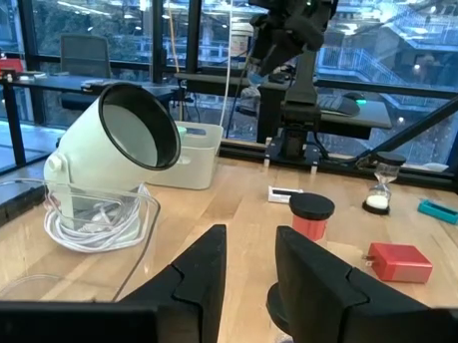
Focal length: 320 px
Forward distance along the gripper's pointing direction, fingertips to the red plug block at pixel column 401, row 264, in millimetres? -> ~222 mm
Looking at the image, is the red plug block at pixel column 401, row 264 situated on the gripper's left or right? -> right
